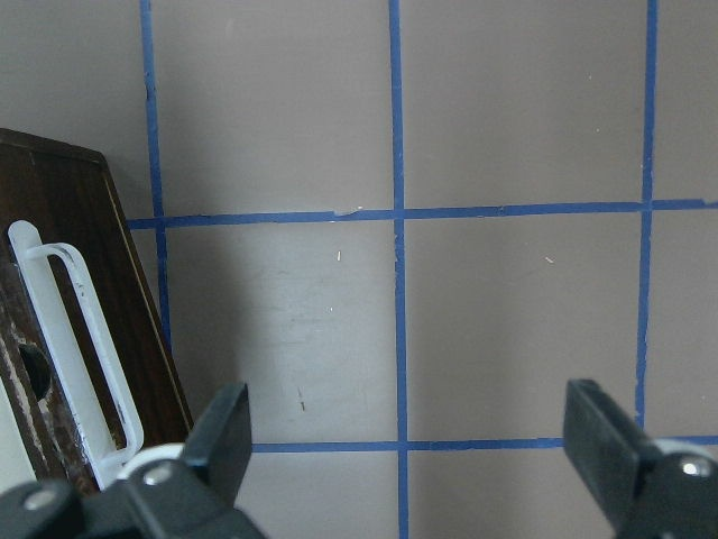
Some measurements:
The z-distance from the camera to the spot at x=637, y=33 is 19.0 in.
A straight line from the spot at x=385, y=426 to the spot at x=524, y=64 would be 14.8 in long.
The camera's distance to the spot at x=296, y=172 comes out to 19.9 in.
